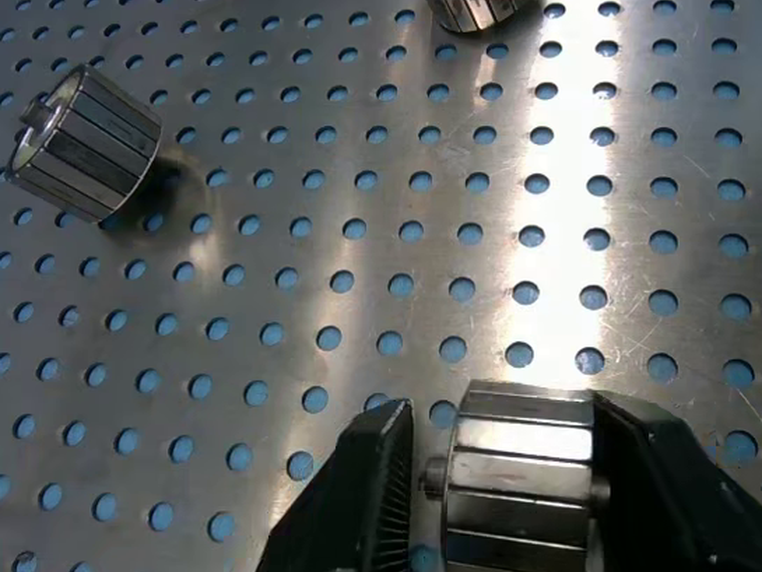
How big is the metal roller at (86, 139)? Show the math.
Actual size ≈ 3.5 cm
Endpoints: (46, 201), (120, 89)
Size in the image = √((120 − 46)² + (201 − 89)²) = 134 px
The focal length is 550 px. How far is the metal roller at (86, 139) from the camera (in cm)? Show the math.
Distance = focal length × actual size ÷ size in the image = 550 × 3.5 ÷ 134 = 14.4 cm
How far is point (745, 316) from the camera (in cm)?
11.4
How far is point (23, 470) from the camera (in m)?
0.13
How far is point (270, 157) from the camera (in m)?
0.15
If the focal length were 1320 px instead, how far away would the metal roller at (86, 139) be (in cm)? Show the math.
Distance = focal length × actual size ÷ size in the image = 1320 × 3.5 ÷ 134 = 34.5 cm
